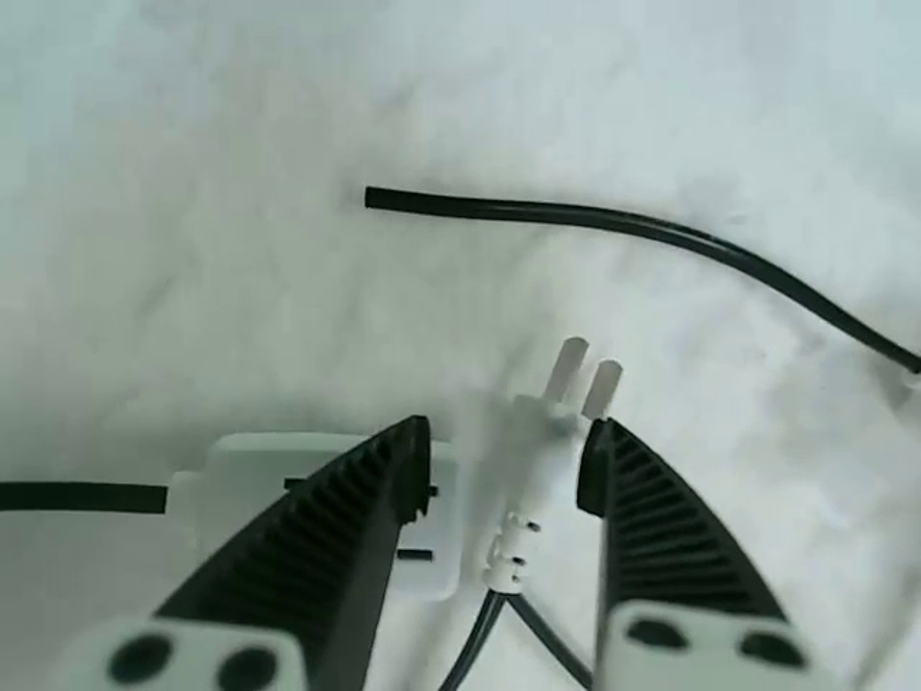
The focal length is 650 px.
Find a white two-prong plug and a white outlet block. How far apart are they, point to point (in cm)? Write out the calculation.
White two-prong plug: pixel (541, 445), depth: about 14.8 cm
White outlet block: pixel (248, 471), depth: about 14.4 cm
Difference in the image plane: about 6.5 cm
Depth difference = 14.8 - 14.4 = 0.4 cm
Straight-line distance = sqrt(difference in the image plane^2 + depth difference^2) = sqrt(6.5^2 + 0.4^2) = 6.5 cm
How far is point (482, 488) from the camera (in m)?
0.154
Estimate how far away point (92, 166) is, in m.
0.146
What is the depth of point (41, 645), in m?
0.147
